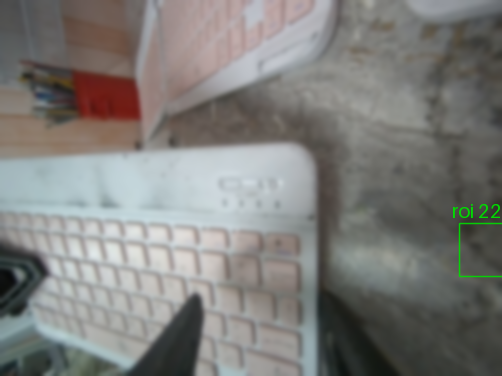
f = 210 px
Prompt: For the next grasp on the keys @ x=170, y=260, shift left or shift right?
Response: left

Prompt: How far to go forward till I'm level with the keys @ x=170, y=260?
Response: 28 mm

